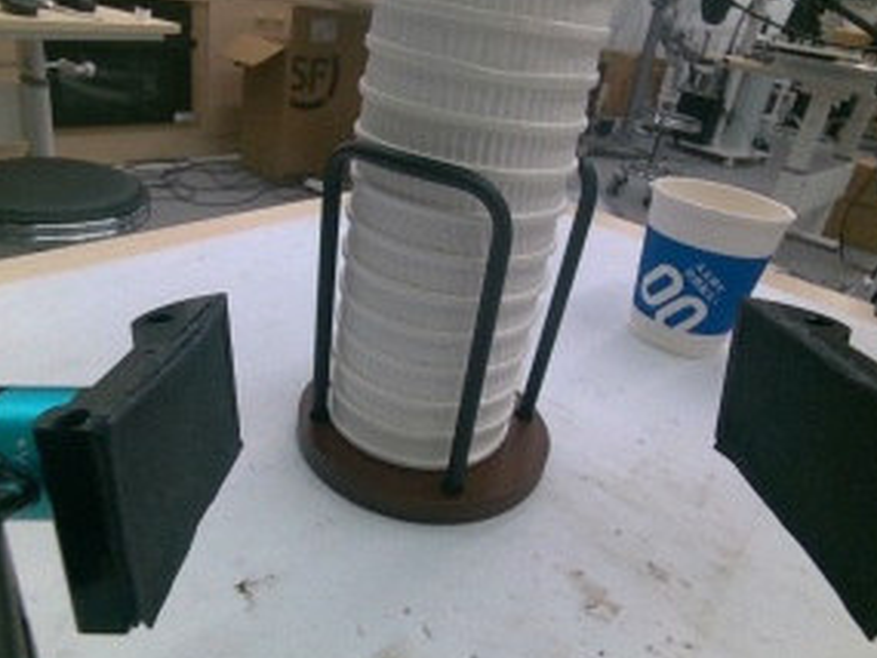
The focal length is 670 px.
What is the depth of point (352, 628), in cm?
20.2
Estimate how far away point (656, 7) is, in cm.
389.4
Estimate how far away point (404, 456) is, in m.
0.252
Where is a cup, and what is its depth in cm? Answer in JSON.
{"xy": [715, 229], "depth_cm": 36.0}
